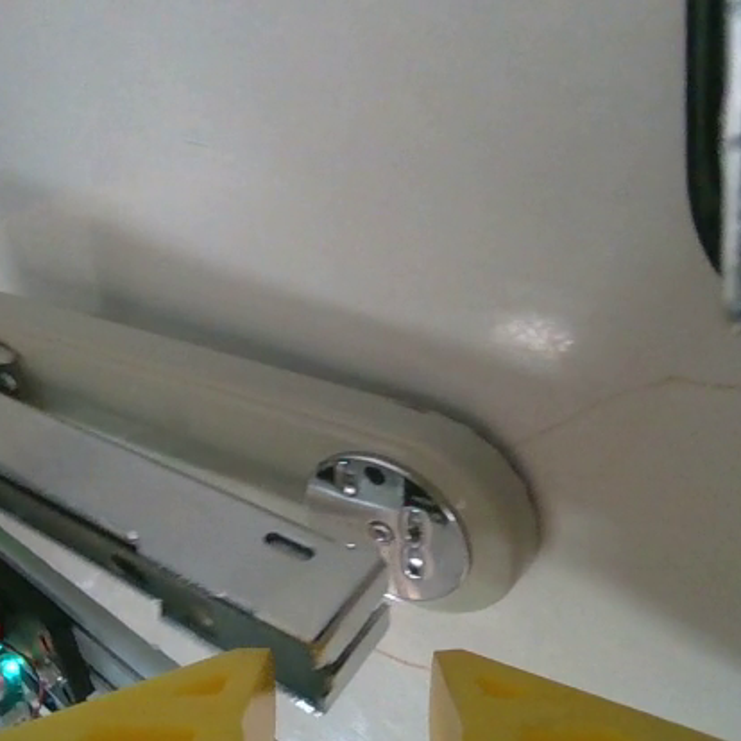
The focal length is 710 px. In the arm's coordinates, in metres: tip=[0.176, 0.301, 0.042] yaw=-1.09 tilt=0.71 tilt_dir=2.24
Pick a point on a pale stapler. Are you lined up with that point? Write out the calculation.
Pale stapler: pixel (222, 410)
Where the gripper would land, going straight down: (353, 681)
Gap right in the image ≈ -0.039 m
Gap up in the image ≈ 0.020 m
Image right, in the arm's axes = (cos(yaw), sin(yaw)) = (cos(-1.09), sin(-1.09)) = (0.462, -0.887)
Image up, in the arm's axes = (-sin(yaw), cos(yaw)) = (0.887, 0.462)
Move = gap right × image right + gap up × image up = -0.039 × (0.462, -0.887) + 0.020 × (0.887, 0.462) = (0.000, 0.044) m
New position = tip + move = (0.176, 0.301) + (0.000, 0.044) = (0.176, 0.345) m
Length of the move = √(0.000² + 0.044²) = 0.044 m
Lined up (within 0.02 m)? 0.044 ≥ 0.02, so no
